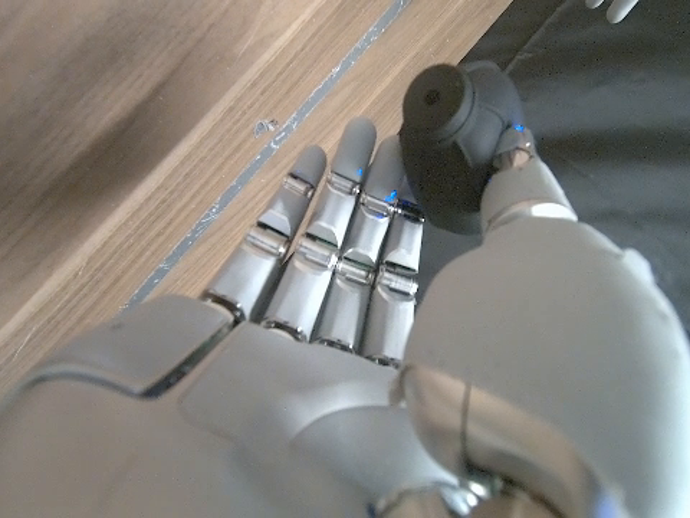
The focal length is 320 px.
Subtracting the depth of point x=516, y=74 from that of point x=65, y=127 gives -41.6 centimeters.
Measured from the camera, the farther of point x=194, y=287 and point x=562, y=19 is point x=562, y=19.
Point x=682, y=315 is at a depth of 50.9 centimeters.
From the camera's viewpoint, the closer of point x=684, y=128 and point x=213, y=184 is point x=213, y=184.
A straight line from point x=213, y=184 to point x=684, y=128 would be 75.9 centimeters long.
